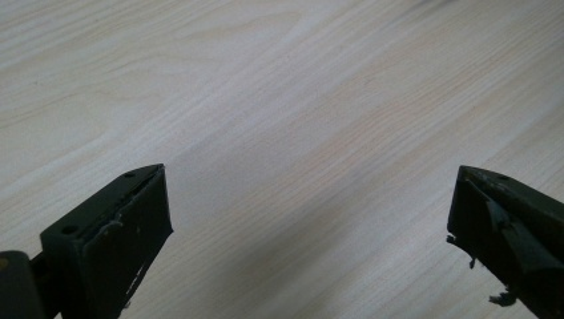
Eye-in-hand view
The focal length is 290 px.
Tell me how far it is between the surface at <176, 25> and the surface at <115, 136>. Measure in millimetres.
72
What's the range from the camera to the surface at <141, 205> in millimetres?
74
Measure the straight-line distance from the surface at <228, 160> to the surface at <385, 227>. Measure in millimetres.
86
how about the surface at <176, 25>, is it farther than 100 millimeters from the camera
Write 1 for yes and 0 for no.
1
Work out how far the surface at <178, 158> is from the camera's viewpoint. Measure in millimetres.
145
